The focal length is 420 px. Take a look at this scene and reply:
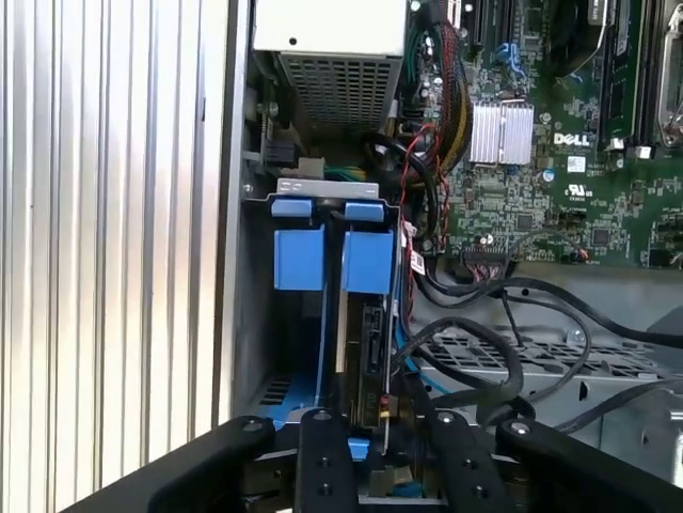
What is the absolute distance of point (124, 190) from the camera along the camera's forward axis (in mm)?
338

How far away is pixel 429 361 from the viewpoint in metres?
0.235

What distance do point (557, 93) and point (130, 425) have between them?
425 millimetres

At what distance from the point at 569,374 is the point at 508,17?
256mm

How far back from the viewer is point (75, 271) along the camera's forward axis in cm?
33.9

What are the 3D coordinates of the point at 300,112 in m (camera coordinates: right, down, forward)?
(-0.022, -0.082, 0.232)

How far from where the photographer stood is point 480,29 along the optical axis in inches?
12.19

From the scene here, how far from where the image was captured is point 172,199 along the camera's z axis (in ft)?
1.112

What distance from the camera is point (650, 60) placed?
298 millimetres

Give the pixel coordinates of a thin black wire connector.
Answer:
(392, 405)

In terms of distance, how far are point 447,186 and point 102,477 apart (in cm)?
36.0

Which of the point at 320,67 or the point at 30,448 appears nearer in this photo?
the point at 320,67

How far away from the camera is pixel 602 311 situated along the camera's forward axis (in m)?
0.334

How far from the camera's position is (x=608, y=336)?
0.326m

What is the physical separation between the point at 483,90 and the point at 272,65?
0.193 metres

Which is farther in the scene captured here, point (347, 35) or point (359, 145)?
point (359, 145)

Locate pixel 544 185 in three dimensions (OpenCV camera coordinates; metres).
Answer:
(0.155, -0.058, 0.319)

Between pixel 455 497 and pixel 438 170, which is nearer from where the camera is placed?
pixel 455 497

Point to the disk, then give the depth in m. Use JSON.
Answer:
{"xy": [370, 335], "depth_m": 0.192}
